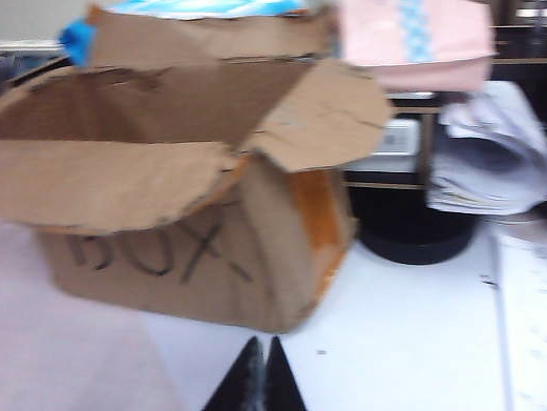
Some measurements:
**Would the gripper still be short of the box at [171, 190] after advancing 8 cm in the direction it points? Yes or no?**
Yes

**If I wanted my jaws lined up with the box at [171, 190], how far would I slide sideways?**
Left by 5.5 cm

